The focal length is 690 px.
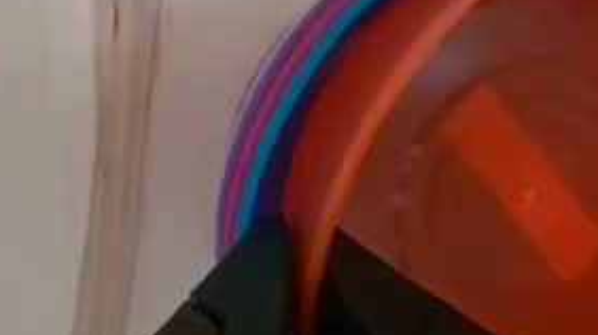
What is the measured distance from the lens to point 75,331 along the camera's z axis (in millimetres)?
169

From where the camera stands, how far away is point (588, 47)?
135mm

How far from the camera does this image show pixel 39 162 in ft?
0.517

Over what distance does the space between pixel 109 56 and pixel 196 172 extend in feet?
0.115

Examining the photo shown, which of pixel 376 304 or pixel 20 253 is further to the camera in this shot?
pixel 20 253

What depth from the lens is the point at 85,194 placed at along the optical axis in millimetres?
162

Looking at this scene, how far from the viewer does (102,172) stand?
0.531ft

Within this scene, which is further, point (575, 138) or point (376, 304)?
point (575, 138)

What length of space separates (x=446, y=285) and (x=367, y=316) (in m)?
0.071

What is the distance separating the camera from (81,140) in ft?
0.522

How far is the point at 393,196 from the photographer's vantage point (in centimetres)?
13.3

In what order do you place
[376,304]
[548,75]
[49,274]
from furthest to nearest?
[49,274] → [548,75] → [376,304]

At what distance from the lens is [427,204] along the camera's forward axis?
0.136 metres

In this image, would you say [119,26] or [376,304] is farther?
[119,26]

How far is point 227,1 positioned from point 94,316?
0.084 meters

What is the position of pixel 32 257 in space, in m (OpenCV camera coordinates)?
(-0.065, 0.022, 0.162)

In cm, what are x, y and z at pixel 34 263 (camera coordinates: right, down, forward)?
(-6.4, 2.3, 16.3)

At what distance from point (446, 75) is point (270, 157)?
0.044 metres

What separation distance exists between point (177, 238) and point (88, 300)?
0.027 meters

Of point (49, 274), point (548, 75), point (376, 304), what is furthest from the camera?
point (49, 274)

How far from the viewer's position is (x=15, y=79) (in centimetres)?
15.2

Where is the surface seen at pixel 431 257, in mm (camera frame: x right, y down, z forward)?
(25, 17, 139)
